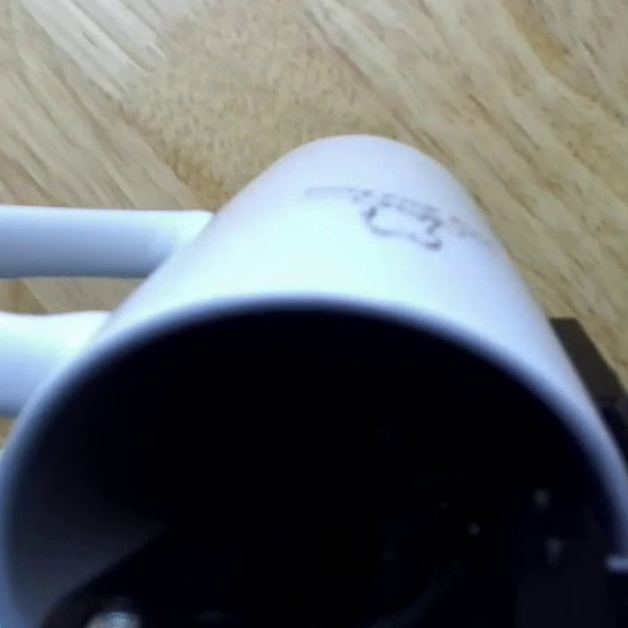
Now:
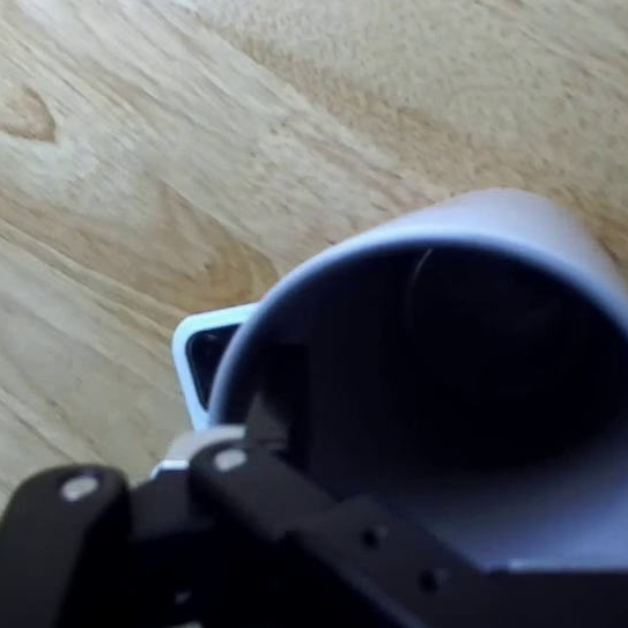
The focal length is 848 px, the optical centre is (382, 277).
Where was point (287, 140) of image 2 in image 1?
hidden
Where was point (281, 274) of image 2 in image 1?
hidden
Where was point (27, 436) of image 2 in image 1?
out of view
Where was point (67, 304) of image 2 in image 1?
out of view
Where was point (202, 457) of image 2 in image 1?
on the gripper
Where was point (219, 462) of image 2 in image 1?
on the gripper
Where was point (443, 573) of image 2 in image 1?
on the gripper
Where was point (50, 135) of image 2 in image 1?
out of view
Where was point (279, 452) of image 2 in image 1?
on the gripper
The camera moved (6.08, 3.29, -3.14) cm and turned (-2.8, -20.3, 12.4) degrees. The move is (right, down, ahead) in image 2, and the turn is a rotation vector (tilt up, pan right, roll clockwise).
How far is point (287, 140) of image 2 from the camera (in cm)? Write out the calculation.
Same point in image 1: hidden, so can't triangulate
Estimated depth ≈ 27.0 cm
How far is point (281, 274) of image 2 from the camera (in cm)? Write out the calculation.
Same point in image 1: hidden, so can't triangulate
Estimated depth ≈ 28.0 cm
